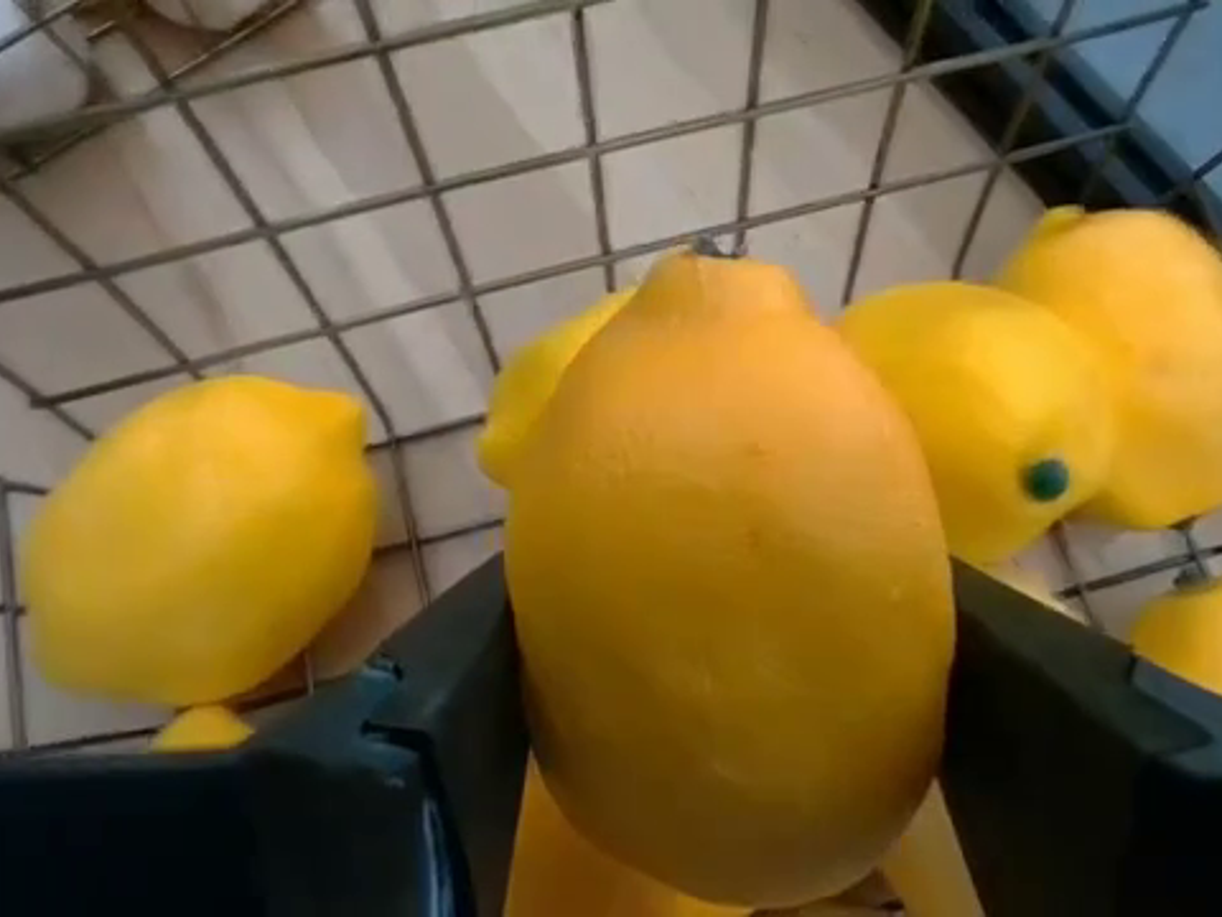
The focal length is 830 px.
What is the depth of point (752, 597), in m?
0.078
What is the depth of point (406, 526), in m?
0.187
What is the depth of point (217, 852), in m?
0.040
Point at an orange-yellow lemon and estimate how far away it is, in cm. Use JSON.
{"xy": [726, 561], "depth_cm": 7.7}
